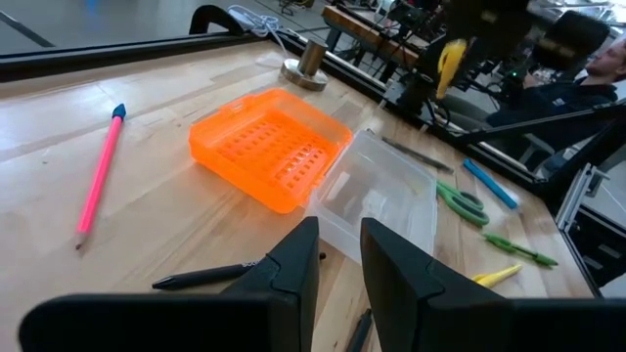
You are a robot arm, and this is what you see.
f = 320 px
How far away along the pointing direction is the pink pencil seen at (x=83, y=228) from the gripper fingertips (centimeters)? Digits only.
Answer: 9.6
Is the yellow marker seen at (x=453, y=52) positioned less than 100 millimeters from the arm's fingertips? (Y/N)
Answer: N
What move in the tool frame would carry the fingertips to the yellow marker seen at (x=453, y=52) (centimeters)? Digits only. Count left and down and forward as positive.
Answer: [-12.1, -6.6, 22.8]
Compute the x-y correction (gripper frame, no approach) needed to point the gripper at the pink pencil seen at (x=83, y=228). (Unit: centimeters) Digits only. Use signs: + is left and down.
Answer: [17.2, 5.2]
